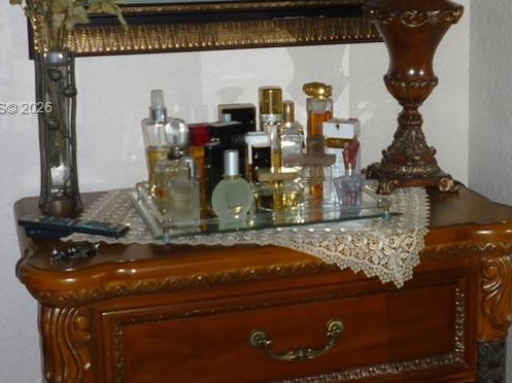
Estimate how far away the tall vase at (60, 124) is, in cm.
169.1
